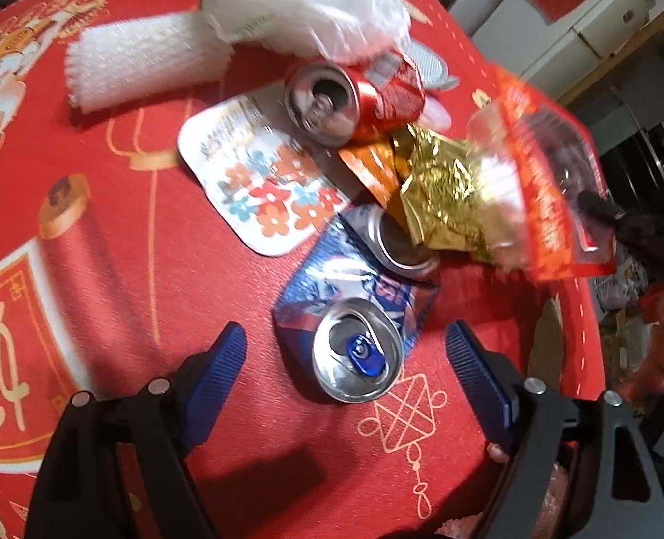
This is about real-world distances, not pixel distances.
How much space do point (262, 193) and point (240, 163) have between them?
26 millimetres

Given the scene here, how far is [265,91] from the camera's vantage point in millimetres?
189

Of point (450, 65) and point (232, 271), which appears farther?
point (450, 65)

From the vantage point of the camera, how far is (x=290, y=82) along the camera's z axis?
163 millimetres

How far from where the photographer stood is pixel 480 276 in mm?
220

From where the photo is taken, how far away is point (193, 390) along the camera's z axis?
0.249 feet

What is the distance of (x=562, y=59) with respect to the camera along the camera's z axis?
2.913 ft

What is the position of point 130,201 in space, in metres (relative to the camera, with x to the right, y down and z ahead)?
(-0.125, -0.040, 0.154)

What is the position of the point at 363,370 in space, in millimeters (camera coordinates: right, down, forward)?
(15, 49, 139)

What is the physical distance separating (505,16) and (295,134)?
1.76 meters

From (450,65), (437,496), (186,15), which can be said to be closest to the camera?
(186,15)

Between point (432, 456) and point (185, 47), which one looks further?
point (432, 456)

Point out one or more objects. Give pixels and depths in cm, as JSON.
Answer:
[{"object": "white plastic bag", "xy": [299, 1], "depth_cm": 11.1}, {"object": "white foam sleeve", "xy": [142, 60], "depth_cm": 13.1}, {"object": "printed lid", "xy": [260, 177], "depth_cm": 18.2}, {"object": "red can", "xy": [353, 103], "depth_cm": 14.9}, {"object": "crushed blue can", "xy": [353, 325], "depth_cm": 15.3}]

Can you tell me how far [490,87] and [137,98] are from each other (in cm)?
42.1

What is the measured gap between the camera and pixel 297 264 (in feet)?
0.59

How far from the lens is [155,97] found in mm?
173

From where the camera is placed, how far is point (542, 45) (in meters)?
0.89

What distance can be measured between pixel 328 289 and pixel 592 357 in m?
0.34
